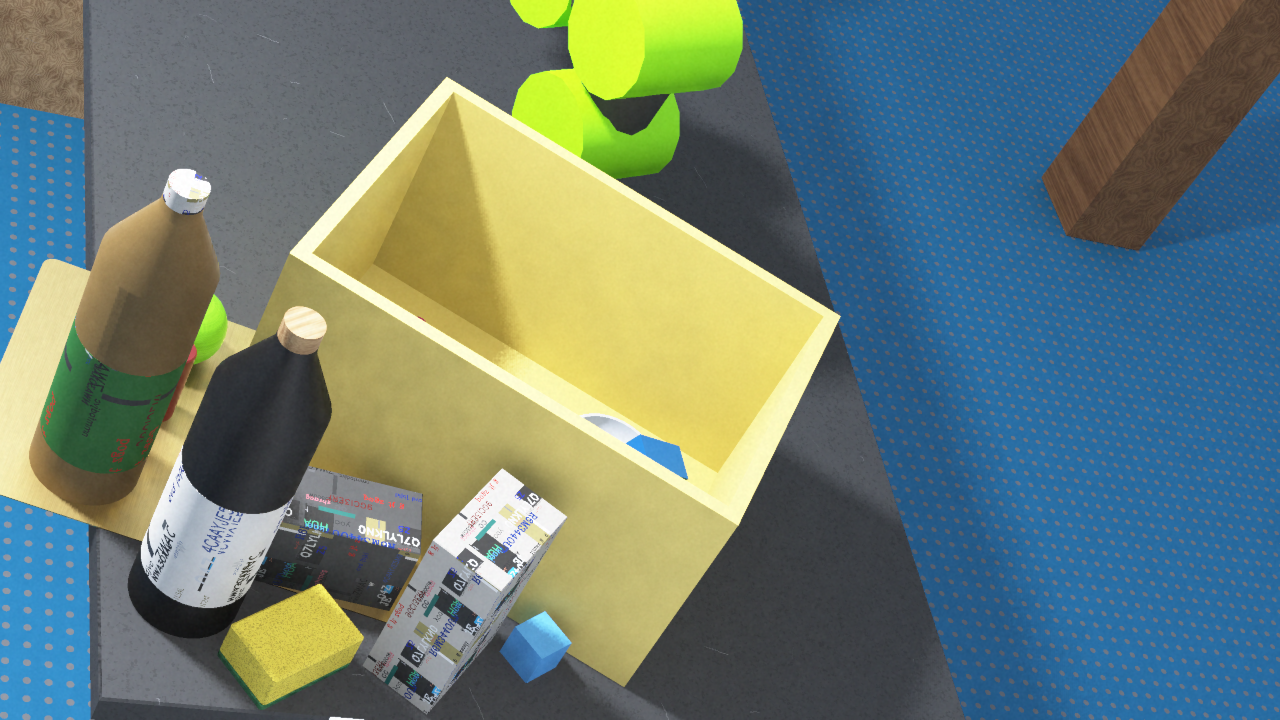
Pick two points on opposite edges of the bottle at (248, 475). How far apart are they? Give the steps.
Actual span ≈ 8.5 cm
Endpoints: (183, 444), (292, 497)
Apparent span = √((292 − 183)² + (497 − 444)²) = 121 px
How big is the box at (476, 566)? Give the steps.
Actual span ≈ 19.2 cm
Endpoints: (398, 692), (526, 487)
Apparent span = √((526 − 398)² + (692 − 487)²) = 242 px
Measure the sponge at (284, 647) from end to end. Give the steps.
Actual span ≈ 9.8 cm
Endpoints: (232, 674), (347, 616)
Apparent span = √((347 − 232)² + (674 − 616)²) = 129 px
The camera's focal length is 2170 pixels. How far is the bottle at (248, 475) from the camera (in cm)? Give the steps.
Depth = focal length × actual span / apparent span = 2170 × 8.5 / 121 = 152.4 cm
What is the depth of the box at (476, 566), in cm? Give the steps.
Depth = focal length × actual span / apparent span = 2170 × 19.2 / 242 = 172.2 cm
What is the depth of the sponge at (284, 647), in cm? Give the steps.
Depth = focal length × actual span / apparent span = 2170 × 9.8 / 129 = 164.9 cm
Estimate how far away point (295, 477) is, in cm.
154.8
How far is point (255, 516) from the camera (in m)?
1.558
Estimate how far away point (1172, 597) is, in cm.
368.2
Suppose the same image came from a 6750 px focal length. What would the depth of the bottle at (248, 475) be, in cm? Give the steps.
Depth = focal length × actual span / apparent span = 6750 × 8.5 / 121 = 474.2 cm
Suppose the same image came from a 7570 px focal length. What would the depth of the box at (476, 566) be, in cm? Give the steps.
Depth = focal length × actual span / apparent span = 7570 × 19.2 / 242 = 600.6 cm
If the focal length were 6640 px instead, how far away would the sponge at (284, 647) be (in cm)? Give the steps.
Depth = focal length × actual span / apparent span = 6640 × 9.8 / 129 = 504.4 cm
